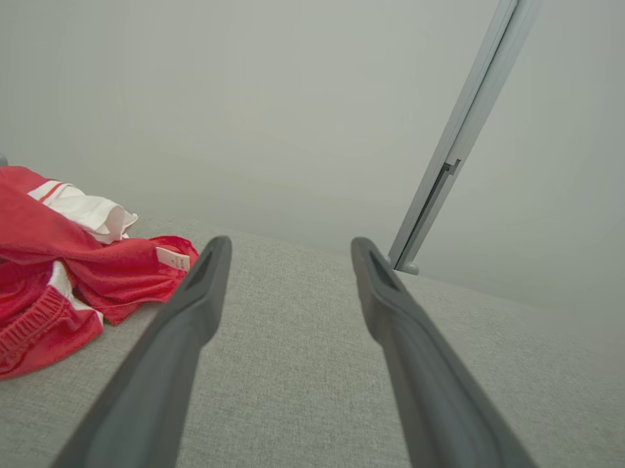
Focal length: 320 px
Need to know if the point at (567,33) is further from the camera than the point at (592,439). Yes.
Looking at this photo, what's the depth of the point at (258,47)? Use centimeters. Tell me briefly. It's roughly 58.6 centimetres from the lens.
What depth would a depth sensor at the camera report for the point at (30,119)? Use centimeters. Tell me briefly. The camera is 66.5 centimetres from the point at (30,119).
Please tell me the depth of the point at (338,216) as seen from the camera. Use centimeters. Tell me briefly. Depth: 73.1 centimetres.
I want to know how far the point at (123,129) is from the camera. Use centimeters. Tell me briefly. 66.6 centimetres.
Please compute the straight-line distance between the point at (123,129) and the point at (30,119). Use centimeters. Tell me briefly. Just about 22.4 centimetres.
